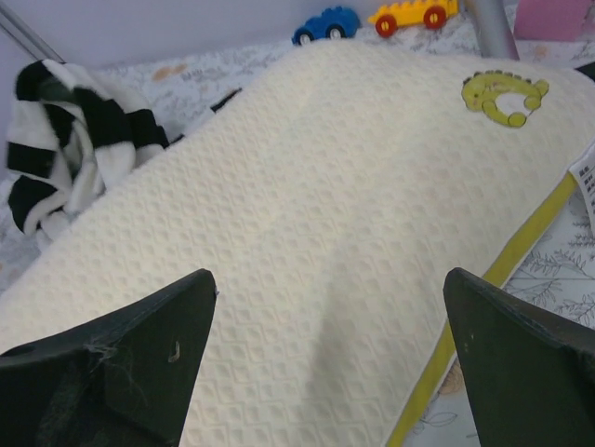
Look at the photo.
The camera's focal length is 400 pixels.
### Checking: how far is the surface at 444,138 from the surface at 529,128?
0.059 m.

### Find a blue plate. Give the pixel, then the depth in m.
I can't spot any blue plate.

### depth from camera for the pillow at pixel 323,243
0.292 m.

